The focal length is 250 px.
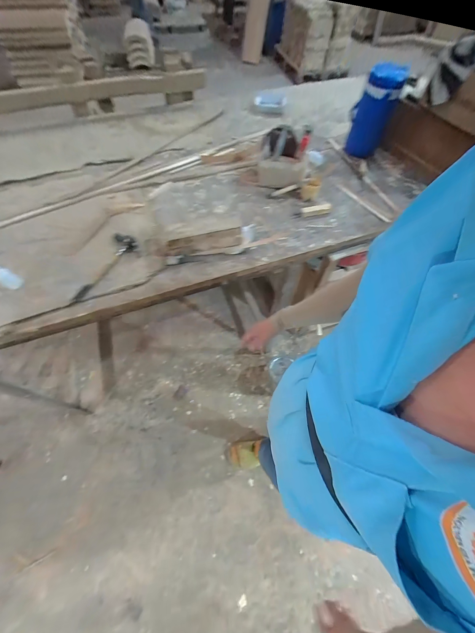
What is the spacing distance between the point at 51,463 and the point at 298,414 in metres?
1.359

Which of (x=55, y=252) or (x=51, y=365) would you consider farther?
(x=51, y=365)

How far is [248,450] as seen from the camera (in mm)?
1132

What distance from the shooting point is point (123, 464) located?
3.820 ft

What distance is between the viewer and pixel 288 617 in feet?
3.010

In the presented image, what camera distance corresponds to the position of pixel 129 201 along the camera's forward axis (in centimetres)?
80.0

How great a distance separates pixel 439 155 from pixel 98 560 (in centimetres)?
203.3

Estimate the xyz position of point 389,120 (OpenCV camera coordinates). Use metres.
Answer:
(0.523, -0.677, 0.846)

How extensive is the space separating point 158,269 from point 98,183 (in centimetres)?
43.0

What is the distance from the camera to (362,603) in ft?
3.046

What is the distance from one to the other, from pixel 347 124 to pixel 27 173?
4.628 feet

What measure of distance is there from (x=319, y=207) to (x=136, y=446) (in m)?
1.316

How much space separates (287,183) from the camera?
81.6cm

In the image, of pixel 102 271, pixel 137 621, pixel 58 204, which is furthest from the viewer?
pixel 137 621

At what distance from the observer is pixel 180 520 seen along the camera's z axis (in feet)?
3.468

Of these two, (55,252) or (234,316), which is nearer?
(55,252)

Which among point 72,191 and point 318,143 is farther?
point 318,143

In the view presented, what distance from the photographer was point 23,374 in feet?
4.329

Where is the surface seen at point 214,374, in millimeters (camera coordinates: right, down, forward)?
(-131, 326, 1369)

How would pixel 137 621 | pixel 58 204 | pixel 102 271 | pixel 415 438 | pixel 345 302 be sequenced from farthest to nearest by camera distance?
pixel 137 621
pixel 58 204
pixel 102 271
pixel 345 302
pixel 415 438

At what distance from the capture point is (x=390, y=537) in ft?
0.546

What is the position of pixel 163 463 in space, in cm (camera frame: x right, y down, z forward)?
(-35.1, 70.3, 117.0)

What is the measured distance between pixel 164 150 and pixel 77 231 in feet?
1.631
